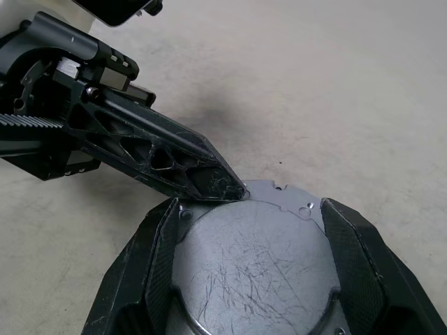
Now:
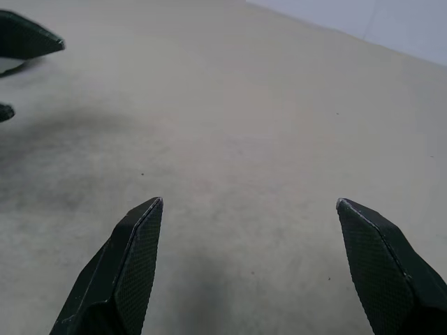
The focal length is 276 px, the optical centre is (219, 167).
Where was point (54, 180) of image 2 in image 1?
hidden
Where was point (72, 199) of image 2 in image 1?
hidden
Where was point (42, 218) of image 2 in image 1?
hidden
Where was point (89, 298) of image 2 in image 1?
on the gripper
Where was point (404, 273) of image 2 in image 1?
on the gripper
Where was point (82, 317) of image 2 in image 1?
on the gripper
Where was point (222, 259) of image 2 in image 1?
hidden
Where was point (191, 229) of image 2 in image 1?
hidden
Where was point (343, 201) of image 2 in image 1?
on the gripper
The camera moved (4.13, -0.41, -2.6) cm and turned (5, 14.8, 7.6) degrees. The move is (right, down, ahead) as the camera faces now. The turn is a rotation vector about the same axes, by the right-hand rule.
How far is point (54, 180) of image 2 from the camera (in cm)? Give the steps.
In image 1: hidden, so can't triangulate
Depth ≈ 18.5 cm
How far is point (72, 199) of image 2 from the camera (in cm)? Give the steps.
In image 1: hidden, so can't triangulate
Depth ≈ 17.5 cm
